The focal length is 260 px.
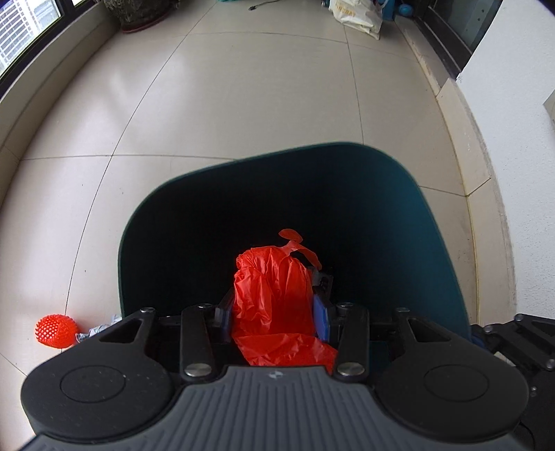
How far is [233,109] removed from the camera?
0.584m

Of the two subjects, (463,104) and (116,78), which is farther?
(116,78)

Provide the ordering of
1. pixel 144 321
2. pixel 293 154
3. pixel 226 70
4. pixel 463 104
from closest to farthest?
pixel 144 321 → pixel 293 154 → pixel 463 104 → pixel 226 70

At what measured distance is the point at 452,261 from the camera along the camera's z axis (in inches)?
18.20

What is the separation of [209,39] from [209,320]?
0.986 meters

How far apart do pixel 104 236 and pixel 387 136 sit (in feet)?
2.292

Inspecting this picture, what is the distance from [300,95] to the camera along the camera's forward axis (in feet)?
2.003

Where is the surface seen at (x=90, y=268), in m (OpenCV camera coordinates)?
(-0.388, 0.075, 0.432)

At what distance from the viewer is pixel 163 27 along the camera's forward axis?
78.4 centimetres

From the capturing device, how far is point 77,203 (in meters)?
0.483

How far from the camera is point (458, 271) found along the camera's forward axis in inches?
17.91

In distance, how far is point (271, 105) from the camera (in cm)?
59.3

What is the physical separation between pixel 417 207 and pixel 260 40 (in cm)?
85.0

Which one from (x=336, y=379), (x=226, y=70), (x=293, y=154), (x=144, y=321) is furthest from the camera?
(x=226, y=70)

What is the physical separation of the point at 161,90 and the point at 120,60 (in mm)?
375

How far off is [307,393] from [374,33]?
1168 mm

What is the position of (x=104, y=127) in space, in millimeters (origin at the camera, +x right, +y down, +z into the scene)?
(-487, -297, 569)

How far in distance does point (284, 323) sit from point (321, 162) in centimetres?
13.6

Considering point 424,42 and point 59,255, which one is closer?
point 59,255

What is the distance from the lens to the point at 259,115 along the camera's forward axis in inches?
22.80

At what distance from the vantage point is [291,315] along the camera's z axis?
12.6 cm

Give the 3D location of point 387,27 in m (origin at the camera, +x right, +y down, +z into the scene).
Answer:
(0.513, -0.941, 0.825)

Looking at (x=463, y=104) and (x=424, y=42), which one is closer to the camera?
(x=463, y=104)
